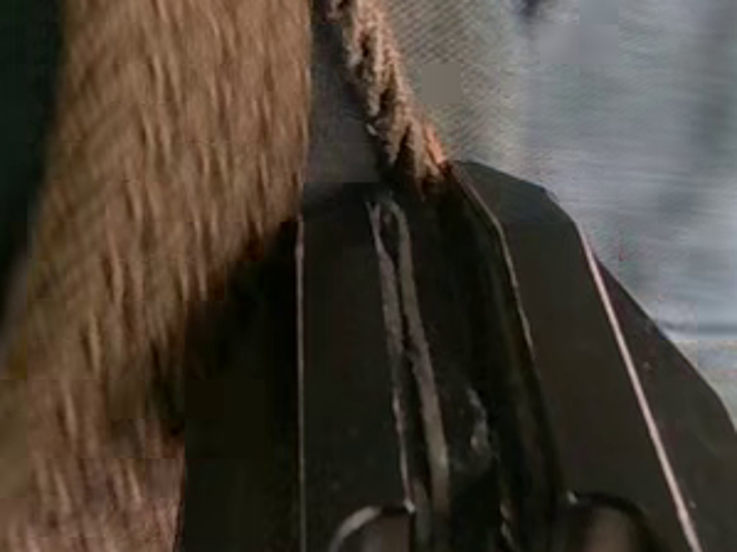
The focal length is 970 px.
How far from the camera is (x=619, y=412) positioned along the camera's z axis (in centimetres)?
6.3

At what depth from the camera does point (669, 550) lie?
0.188 ft

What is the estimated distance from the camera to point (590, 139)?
0.17 metres

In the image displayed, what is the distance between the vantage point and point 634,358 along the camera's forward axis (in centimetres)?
6.6

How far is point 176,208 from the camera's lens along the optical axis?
7.3 cm

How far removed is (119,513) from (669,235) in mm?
136

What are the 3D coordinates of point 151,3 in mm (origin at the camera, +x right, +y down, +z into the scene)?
(-17, -22, 74)

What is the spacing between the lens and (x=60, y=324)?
2.77 inches

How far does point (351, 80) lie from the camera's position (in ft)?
0.30

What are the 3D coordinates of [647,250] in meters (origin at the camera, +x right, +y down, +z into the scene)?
(0.051, -0.005, 0.178)

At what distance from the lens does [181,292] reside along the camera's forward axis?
7.3cm

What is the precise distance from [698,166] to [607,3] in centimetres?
3.9

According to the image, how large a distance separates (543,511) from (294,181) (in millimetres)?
35

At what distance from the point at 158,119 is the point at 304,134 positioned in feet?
0.05

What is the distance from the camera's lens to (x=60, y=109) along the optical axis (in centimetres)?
7.4

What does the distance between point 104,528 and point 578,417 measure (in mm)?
36

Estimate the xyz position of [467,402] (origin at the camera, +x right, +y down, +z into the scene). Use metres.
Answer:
(0.007, 0.009, 0.068)

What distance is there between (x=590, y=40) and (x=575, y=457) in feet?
0.41
